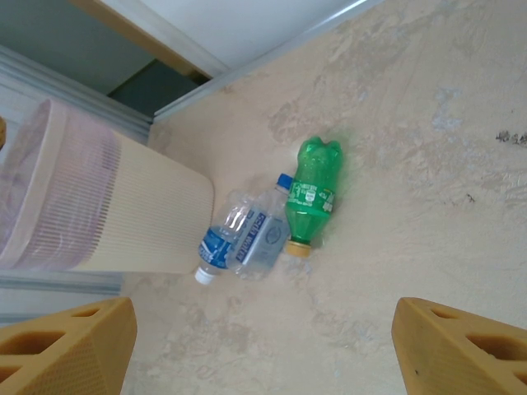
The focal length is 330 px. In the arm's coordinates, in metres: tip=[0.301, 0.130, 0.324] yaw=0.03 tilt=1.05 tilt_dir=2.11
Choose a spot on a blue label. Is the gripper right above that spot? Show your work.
Blue label: pixel (215, 247)
Spot straight below the gripper: (473, 325)
Error right in the picture ≈ -0.315 m
Error up in the picture ≈ 0.114 m
Picture right, in the arm's axes = (cos(yaw), sin(yaw)) = (cos(0.03), sin(0.03)) = (1.000, 0.030)
Picture up, in the arm's axes = (-sin(yaw), cos(yaw)) = (-0.030, 1.000)
Move = error right × picture right + error up × picture up = -0.315 × (1.000, 0.030) + 0.114 × (-0.030, 1.000) = (-0.318, 0.105) m
Goal = tip + move = (0.301, 0.130) + (-0.318, 0.105) = (-0.017, 0.235) m
Length of the move = √((-0.318)² + 0.105²) = 0.335 m
Lined up (within 0.02 m)? 0.335 ≥ 0.02, so no
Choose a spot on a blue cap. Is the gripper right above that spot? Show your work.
Blue cap: pixel (284, 181)
Spot straight below the gripper: (473, 325)
Error right in the picture ≈ -0.190 m
Error up in the picture ≈ 0.195 m
Picture right, in the arm's axes = (cos(yaw), sin(yaw)) = (cos(0.03), sin(0.03)) = (1.000, 0.030)
Picture up, in the arm's axes = (-sin(yaw), cos(yaw)) = (-0.030, 1.000)
Move = error right × picture right + error up × picture up = -0.190 × (1.000, 0.030) + 0.195 × (-0.030, 1.000) = (-0.196, 0.189) m
Goal = tip + move = (0.301, 0.130) + (-0.196, 0.189) = (0.105, 0.319) m
Length of the move = √((-0.196)² + 0.189²) = 0.272 m
Lined up (within 0.02 m)? 0.272 ≥ 0.02, so no
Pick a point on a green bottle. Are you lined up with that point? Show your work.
Green bottle: pixel (314, 188)
Spot straight below the gripper: (473, 325)
Error right in the picture ≈ -0.134 m
Error up in the picture ≈ 0.163 m
Picture right, in the arm's axes = (cos(yaw), sin(yaw)) = (cos(0.03), sin(0.03)) = (1.000, 0.030)
Picture up, in the arm's axes = (-sin(yaw), cos(yaw)) = (-0.030, 1.000)
Move = error right × picture right + error up × picture up = -0.134 × (1.000, 0.030) + 0.163 × (-0.030, 1.000) = (-0.139, 0.159) m
Goal = tip + move = (0.301, 0.130) + (-0.139, 0.159) = (0.162, 0.289) m
Length of the move = √((-0.139)² + 0.159²) = 0.211 m
Lined up (within 0.02 m)? 0.211 ≥ 0.02, so no
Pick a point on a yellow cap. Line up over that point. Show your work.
Yellow cap: pixel (295, 248)
Spot straight below the gripper: (473, 325)
Error right in the picture ≈ -0.174 m
Error up in the picture ≈ 0.093 m
Picture right, in the arm's axes = (cos(yaw), sin(yaw)) = (cos(0.03), sin(0.03)) = (1.000, 0.030)
Picture up, in the arm's axes = (-sin(yaw), cos(yaw)) = (-0.030, 1.000)
Move = error right × picture right + error up × picture up = -0.174 × (1.000, 0.030) + 0.093 × (-0.030, 1.000) = (-0.177, 0.088) m
Goal = tip + move = (0.301, 0.130) + (-0.177, 0.088) = (0.124, 0.218) m
Length of the move = √((-0.177)² + 0.088²) = 0.198 m
Lined up already (within 0.02 m)? 0.198 ≥ 0.02, so no
